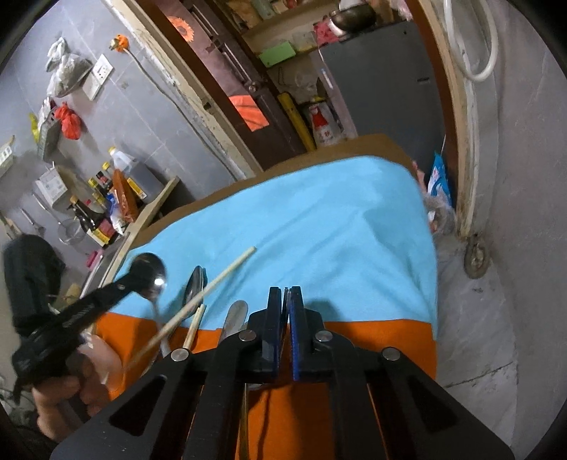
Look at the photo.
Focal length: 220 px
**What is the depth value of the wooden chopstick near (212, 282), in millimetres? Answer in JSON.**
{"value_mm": 197}

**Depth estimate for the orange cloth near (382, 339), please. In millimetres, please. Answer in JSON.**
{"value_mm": 107}

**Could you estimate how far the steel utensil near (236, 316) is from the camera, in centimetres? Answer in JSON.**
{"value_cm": 17}

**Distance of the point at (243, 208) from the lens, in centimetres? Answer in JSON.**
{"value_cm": 23}

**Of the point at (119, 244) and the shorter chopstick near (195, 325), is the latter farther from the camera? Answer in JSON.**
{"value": false}

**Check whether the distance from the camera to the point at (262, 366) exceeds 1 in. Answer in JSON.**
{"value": true}

